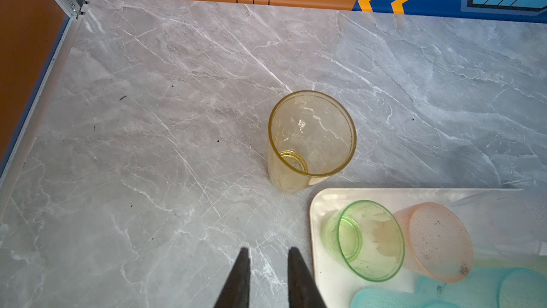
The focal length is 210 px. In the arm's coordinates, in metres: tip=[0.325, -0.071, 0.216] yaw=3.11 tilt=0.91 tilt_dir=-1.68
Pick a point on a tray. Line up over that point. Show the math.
Tray: pixel (338, 282)
Where the gripper would land: (252, 251)
Offset right in the picture ≈ 0.112 m
Offset up in the picture ≈ -0.034 m
Picture right, in the arm's axes = (cos(yaw), sin(yaw)) = (cos(3.11), sin(3.11)) = (-1.000, 0.032)
Picture up, in the arm's axes = (-sin(yaw), cos(yaw)) = (-0.032, -1.000)
Move = offset right × picture right + offset up × picture up = 0.112 × (-1.000, 0.032) + (-0.034) × (-0.032, -1.000) = (-0.111, 0.038) m
Goal = tip + move = (0.325, -0.071) + (-0.111, 0.038) = (0.214, -0.033) m
Length of the move = √((-0.111)² + 0.038²) = 0.117 m
Lined up already (within 0.02 m)? 0.117 ≥ 0.02, so no
